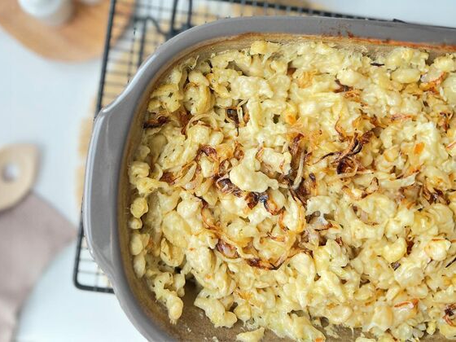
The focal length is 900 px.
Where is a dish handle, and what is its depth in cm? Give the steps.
Pixel: (105, 185)
Edge pixels: (110, 105), (111, 282)
Apparent size = √((111 - 110)² + (282 - 105)²) = 177 px
True size ≈ 10.0 cm
Depth = focal length · true size / apparent size = 900 · 10.0 / 177 = 50.8 cm
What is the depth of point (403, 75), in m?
0.531
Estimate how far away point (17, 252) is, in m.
0.731
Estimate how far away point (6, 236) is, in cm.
73.5
